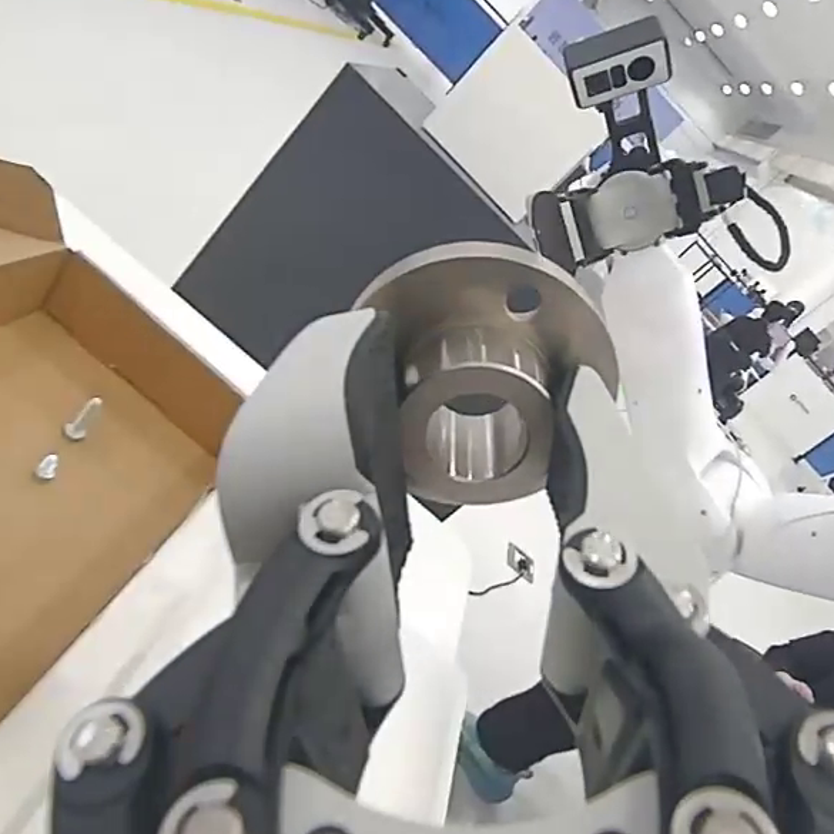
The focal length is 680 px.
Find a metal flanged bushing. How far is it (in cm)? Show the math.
Pixel: (488, 322)
Edges: (462, 242), (531, 492)
Size in pixels = √((531 − 462)² + (492 − 242)²) = 259 px
Physical size ≈ 5.1 cm
Distance = focal length × physical size / size in pixels = 680 × 5.1 / 259 = 13.4 cm
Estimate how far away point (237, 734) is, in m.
0.067
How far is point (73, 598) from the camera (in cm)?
42.0
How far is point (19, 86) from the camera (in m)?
2.055
